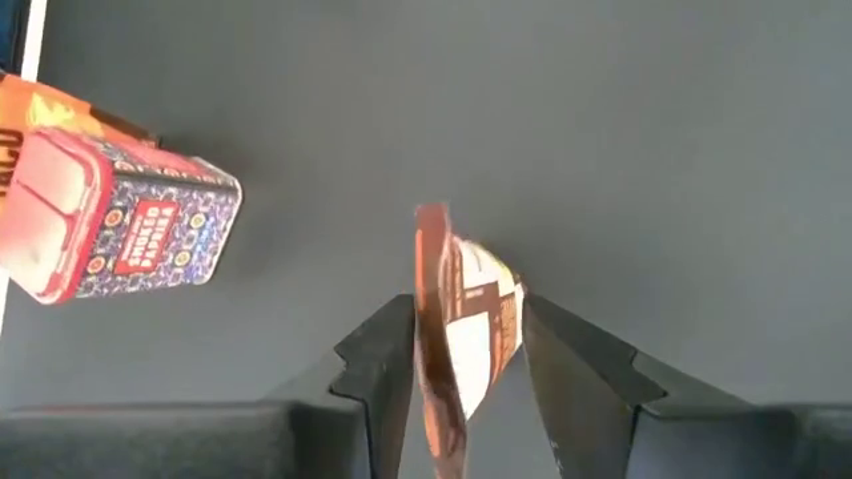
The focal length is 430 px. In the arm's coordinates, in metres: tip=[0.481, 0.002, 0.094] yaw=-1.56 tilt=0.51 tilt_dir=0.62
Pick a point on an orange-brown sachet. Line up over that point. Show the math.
Orange-brown sachet: at (469, 288)
Spot straight below the gripper: (477, 310)
Gap right in the picture ≈ -0.004 m
Gap up in the picture ≈ 0.005 m
Picture right, in the arm's axes = (cos(yaw), sin(yaw)) = (cos(-1.56), sin(-1.56)) = (0.011, -1.000)
Picture up, in the arm's axes = (-sin(yaw), cos(yaw)) = (1.000, 0.011)
Move = gap right * picture right + gap up * picture up = -0.004 * (0.011, -1.000) + 0.005 * (1.000, 0.011) = (0.005, 0.004) m
Goal = tip + move = (0.481, 0.002) + (0.005, 0.004) = (0.486, 0.006) m
Distance to move = sqrt(0.005^2 + 0.004^2) = 0.006 m
Lined up before moving (within 0.02 m)? 0.006 < 0.02, so yes
